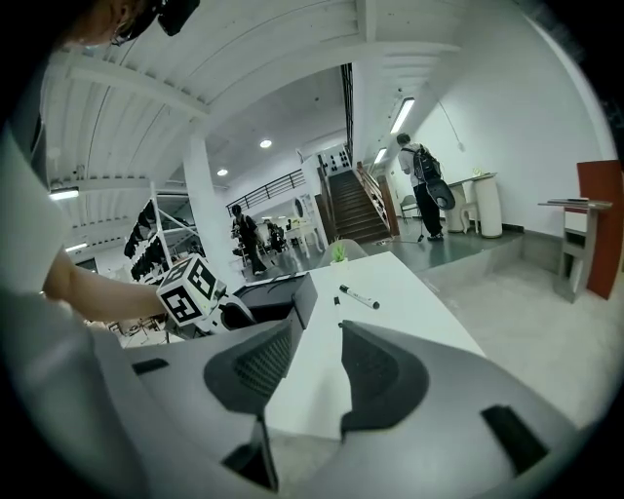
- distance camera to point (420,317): 0.216 m
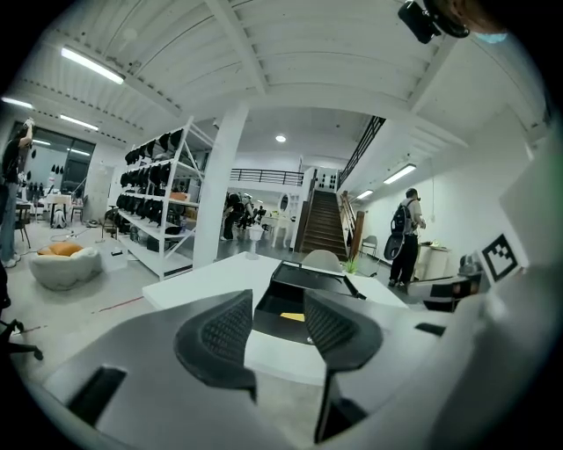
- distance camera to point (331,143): 5.591 m
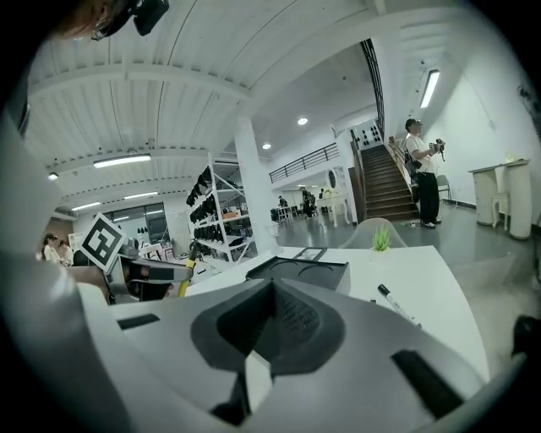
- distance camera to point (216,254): 2.810 m
